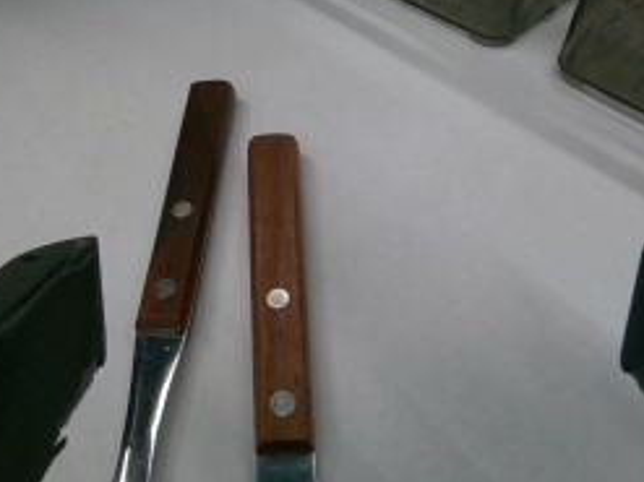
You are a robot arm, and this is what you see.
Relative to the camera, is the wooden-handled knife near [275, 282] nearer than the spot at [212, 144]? Yep.
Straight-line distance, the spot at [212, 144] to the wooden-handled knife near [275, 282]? 2.2 inches.
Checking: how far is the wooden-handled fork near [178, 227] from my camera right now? 6.2 inches.
